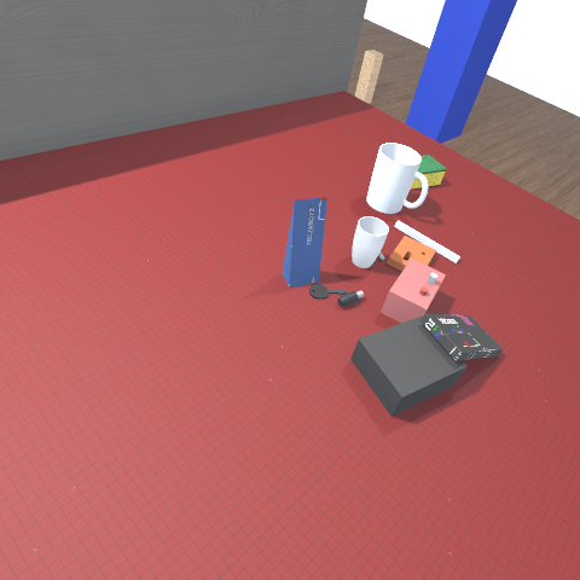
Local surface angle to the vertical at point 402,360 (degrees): 90
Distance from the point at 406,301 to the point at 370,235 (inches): 4
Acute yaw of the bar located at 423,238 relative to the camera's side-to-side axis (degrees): 41
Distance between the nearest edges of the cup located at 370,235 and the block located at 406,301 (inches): 2
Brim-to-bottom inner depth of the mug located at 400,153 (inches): 4
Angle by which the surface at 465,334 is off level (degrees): 24
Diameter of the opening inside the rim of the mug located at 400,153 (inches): 3
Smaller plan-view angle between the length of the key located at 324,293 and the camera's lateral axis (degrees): 7
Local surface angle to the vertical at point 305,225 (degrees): 13
